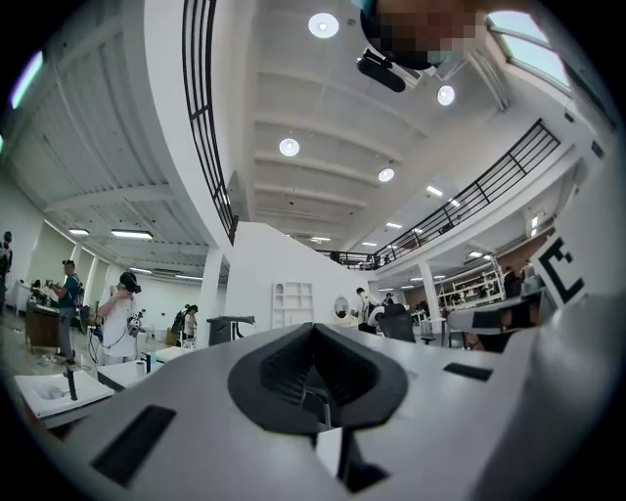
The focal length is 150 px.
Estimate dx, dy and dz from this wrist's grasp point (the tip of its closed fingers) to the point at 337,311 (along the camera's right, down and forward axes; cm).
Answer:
(74.0, 173.6, 395.5)

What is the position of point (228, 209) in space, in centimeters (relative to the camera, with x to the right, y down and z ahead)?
(-236.7, -114.0, 378.0)

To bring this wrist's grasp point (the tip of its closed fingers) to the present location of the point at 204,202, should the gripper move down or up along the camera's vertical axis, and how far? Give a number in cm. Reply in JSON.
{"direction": "up", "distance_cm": 81.7}

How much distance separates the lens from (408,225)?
847.1cm

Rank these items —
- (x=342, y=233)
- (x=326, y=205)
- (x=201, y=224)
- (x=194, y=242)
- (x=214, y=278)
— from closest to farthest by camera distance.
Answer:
1. (x=201, y=224)
2. (x=214, y=278)
3. (x=194, y=242)
4. (x=326, y=205)
5. (x=342, y=233)

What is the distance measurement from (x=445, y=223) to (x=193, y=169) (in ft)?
24.89

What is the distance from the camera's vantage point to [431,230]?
5.16m

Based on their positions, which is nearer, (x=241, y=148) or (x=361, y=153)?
(x=241, y=148)

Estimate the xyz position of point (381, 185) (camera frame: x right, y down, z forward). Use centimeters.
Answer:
(351.6, -326.6, 669.4)

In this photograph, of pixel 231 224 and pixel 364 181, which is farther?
pixel 364 181

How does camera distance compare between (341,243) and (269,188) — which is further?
(341,243)

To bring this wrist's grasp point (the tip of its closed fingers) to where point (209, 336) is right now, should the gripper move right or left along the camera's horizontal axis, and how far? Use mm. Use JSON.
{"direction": "left", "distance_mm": 1610}

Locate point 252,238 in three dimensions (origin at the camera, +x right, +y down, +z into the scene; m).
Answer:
(-1.764, -0.353, 4.212)

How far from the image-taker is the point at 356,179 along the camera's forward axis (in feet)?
21.27

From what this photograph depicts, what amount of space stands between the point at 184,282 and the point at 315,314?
5908mm

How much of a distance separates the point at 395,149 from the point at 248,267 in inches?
270.18

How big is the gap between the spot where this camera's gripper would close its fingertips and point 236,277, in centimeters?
408.7

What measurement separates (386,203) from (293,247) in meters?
5.29

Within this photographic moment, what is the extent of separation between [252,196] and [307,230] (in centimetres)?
457.1

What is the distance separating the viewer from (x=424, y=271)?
14.532ft

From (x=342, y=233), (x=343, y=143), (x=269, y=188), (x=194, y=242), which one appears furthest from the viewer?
(x=342, y=233)

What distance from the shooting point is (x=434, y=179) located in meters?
4.33

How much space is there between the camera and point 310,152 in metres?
5.17

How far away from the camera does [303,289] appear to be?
392.8 centimetres

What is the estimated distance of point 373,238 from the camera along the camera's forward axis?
992.0 cm

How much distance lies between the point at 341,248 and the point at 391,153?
732.5cm

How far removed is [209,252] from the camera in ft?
9.13
